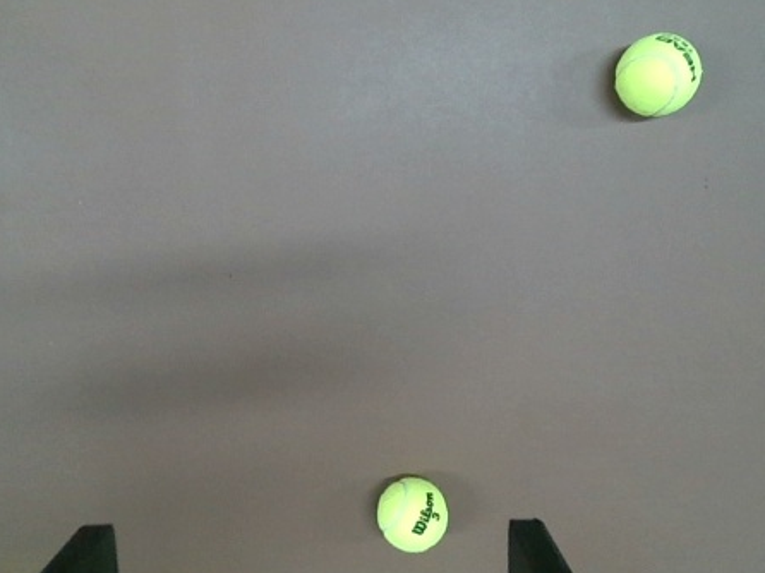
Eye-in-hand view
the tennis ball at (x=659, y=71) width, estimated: 2.5 inches
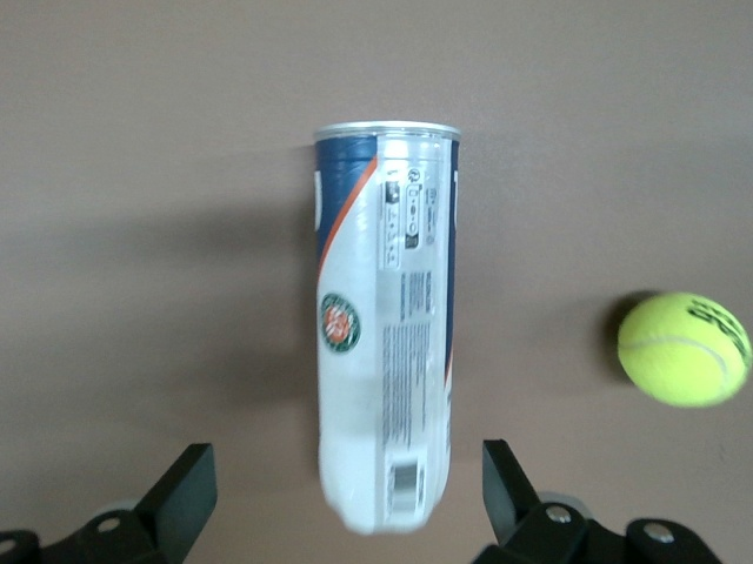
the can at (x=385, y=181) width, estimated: 2.7 inches
